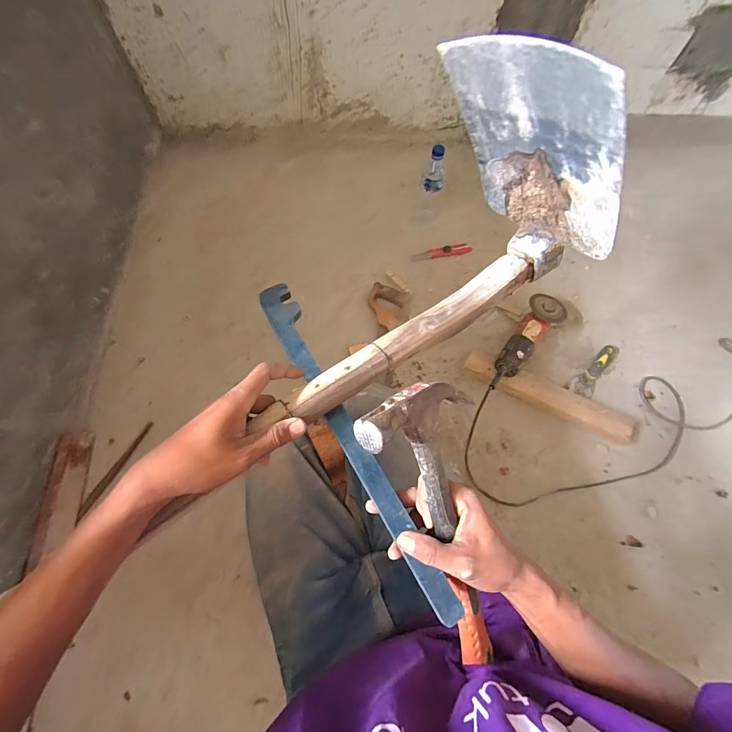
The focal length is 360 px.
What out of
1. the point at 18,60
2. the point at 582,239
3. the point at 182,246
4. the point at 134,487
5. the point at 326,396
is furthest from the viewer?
the point at 182,246

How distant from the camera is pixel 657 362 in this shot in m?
0.950

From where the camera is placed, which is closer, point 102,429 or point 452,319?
point 452,319

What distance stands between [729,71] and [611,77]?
1.422m

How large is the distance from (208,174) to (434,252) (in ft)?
2.435

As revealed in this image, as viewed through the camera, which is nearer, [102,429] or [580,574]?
[580,574]

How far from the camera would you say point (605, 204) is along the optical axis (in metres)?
0.332

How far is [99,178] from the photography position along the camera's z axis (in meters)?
0.899

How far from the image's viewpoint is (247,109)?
1135mm

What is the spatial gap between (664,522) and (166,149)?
5.537 feet

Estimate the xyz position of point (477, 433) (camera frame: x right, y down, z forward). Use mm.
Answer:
(265, 159, 866)

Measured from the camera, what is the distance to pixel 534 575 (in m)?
0.333

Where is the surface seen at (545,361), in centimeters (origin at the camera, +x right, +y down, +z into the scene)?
(45.7, -1.1, 92.9)

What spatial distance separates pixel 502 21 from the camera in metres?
0.940

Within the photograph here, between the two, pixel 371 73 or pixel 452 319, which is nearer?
pixel 452 319

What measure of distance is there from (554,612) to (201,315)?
0.955 meters

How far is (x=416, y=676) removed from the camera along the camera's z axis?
349 mm

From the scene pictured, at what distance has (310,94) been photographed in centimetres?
110.6

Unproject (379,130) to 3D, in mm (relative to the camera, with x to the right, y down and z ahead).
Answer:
(46, -785, 1216)

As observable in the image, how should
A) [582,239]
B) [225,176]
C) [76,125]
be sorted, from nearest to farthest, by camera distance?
[582,239]
[76,125]
[225,176]

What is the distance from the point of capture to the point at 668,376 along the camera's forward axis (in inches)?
37.05

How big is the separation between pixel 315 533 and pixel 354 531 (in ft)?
0.216

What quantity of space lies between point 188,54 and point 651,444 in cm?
158.1
